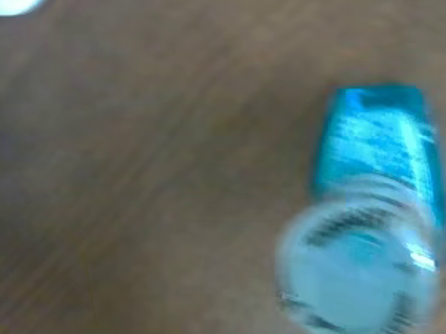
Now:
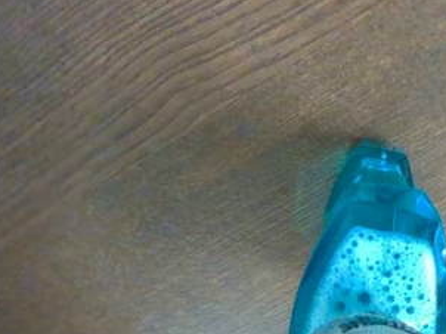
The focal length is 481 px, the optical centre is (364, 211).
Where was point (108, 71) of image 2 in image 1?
[155, 77]
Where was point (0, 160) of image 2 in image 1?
[84, 175]
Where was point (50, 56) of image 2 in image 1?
[107, 76]
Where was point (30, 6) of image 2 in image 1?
[84, 38]
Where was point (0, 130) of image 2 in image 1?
[79, 150]
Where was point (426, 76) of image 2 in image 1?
[428, 12]
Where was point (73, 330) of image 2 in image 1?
[167, 314]
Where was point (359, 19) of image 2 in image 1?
out of view
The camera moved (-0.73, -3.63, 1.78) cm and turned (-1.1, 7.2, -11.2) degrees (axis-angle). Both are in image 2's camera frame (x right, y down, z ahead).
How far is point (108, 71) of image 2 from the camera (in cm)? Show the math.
Same point in image 1: (155, 77)
Lens distortion: small
Corrected for the turn = (155, 77) rotated by (1.1, -7.2, 11.2) degrees = (111, 11)
Disparity in y = 11 − 71 = -60 px
Pixels from centre = 11 − 211 = -200 px
Depth = (focal length × move down − pixels from centre × move ahead) ÷ disparity = (481 × (-3.63) − (-200) × 1.78) ÷ (-60) = (-1746.03 − (-356)) ÷ (-60) = -1390.03 ÷ (-60) = 23.2 cm
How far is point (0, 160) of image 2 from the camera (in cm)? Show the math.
Same point in image 1: (84, 175)
Lens distortion: too large to triangulate
Estimated depth ≈ 24.7 cm
